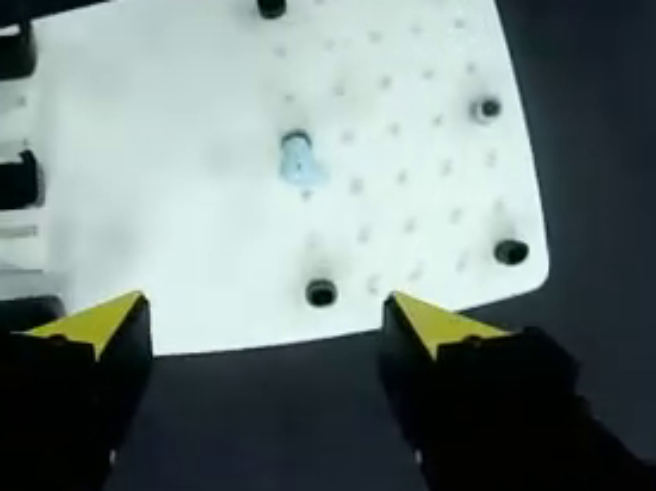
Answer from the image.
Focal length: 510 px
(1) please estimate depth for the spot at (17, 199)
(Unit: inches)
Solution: 7.0 in
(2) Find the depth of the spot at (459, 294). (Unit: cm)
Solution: 21.1 cm
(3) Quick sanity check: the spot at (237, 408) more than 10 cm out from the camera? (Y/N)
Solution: Y
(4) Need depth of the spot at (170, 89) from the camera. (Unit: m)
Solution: 0.198 m
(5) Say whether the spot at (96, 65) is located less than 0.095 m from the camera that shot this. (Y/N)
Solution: N
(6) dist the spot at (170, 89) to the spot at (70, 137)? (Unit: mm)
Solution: 51 mm
